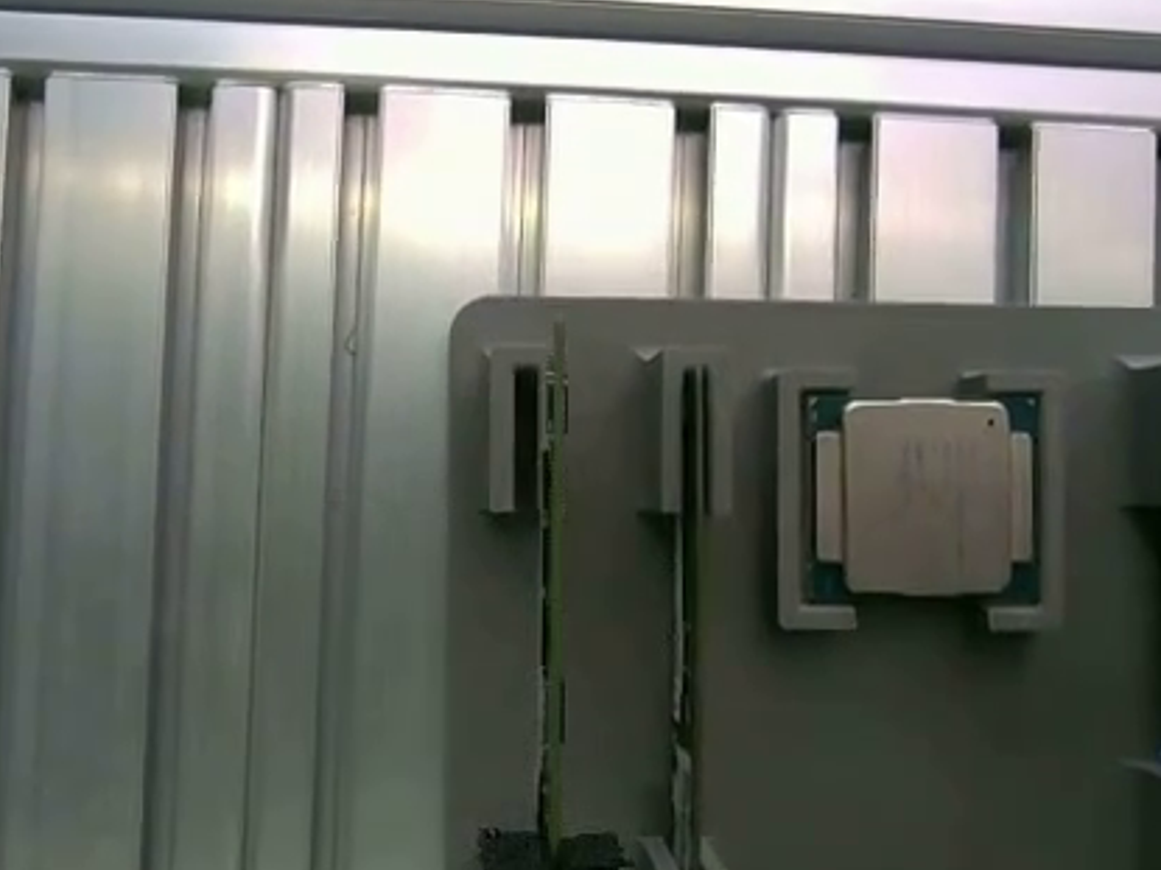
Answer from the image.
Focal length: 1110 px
Operator: Am I right that the square silver processor chip at <927, 462> is wider than 0.02 meters?
(a) No
(b) Yes
Robot: (b) Yes
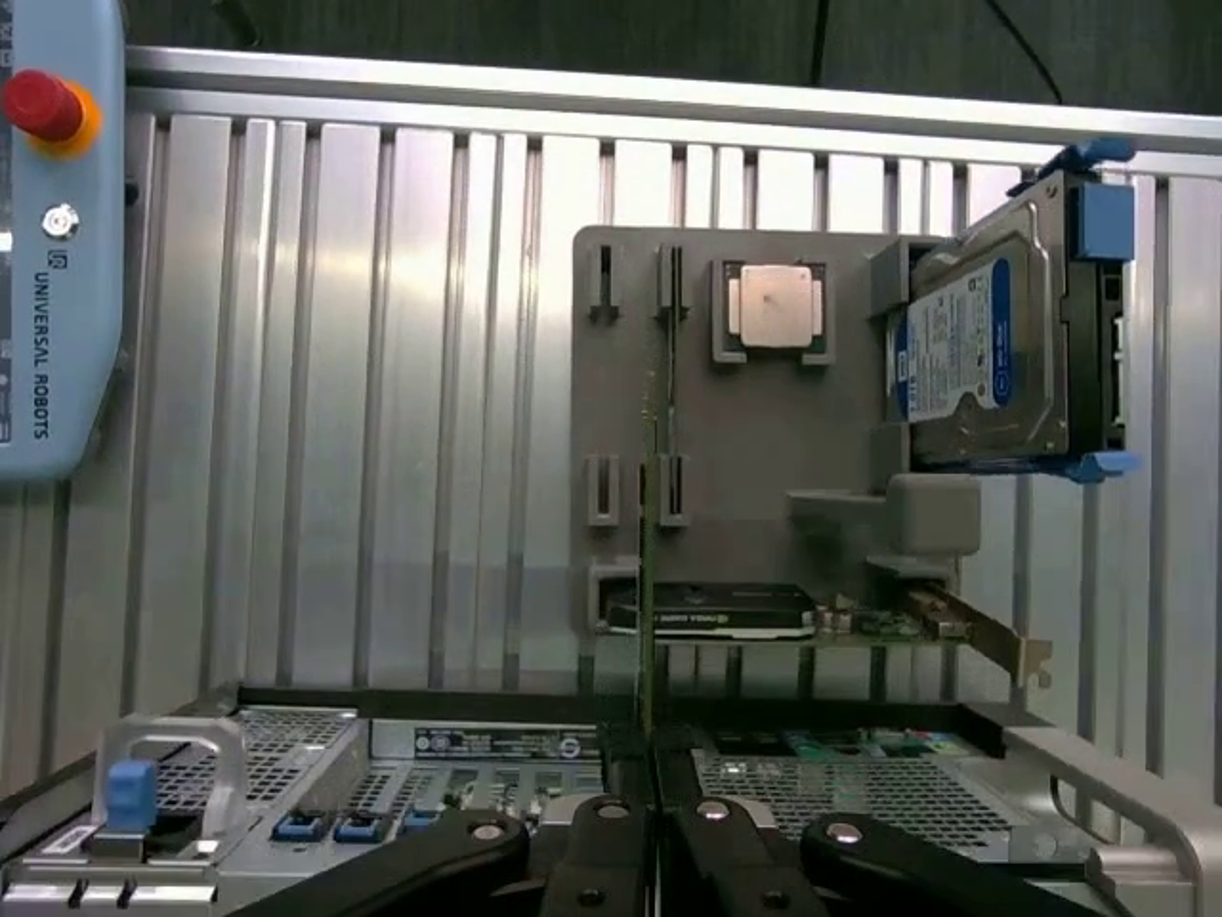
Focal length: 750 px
Operator: Am I right that the square silver processor at <774, 300> is wider than 0.026 meters?
(a) No
(b) Yes
Robot: (b) Yes
